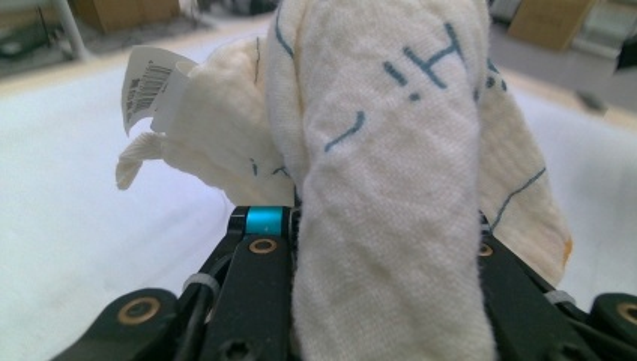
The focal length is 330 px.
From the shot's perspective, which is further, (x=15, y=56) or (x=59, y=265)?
(x=15, y=56)

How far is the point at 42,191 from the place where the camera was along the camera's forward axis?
0.636 ft

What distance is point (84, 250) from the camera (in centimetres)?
16.8

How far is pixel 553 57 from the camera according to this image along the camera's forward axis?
7.767ft

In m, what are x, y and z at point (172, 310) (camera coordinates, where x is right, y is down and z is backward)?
(-0.027, 0.024, -0.060)

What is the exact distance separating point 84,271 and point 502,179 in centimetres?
19.4

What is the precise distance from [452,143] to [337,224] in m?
0.028

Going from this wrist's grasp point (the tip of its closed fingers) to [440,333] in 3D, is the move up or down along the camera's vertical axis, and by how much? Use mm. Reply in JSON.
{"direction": "down", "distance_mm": 19}

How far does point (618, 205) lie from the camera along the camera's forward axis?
0.777ft

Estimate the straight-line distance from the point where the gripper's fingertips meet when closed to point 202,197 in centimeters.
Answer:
12.1

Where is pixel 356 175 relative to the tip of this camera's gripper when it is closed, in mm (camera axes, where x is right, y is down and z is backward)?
(-2, -8, 49)

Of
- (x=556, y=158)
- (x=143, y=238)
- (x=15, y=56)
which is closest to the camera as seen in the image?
(x=143, y=238)

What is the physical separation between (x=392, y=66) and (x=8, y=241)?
0.687ft

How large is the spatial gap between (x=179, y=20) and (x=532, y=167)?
8.366 ft

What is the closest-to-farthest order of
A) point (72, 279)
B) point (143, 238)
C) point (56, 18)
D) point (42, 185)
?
point (72, 279), point (143, 238), point (42, 185), point (56, 18)

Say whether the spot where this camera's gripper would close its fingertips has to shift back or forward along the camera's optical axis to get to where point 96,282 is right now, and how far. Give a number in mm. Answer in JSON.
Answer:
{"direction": "forward", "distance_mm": 43}

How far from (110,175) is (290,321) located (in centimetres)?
19.9

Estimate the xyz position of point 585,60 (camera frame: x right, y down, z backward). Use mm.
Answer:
(1952, -877, -2371)

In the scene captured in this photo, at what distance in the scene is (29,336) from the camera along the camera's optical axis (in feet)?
0.448

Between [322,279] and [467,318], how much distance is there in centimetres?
2.7

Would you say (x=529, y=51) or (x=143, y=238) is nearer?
(x=143, y=238)

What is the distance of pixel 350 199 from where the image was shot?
2.51 inches

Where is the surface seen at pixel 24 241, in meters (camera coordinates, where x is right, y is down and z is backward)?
(-0.153, 0.032, -0.168)

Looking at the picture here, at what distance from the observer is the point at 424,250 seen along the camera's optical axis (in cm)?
5.8

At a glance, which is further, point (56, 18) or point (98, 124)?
point (56, 18)

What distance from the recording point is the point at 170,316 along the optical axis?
0.193 ft

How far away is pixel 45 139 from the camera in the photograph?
0.749 ft
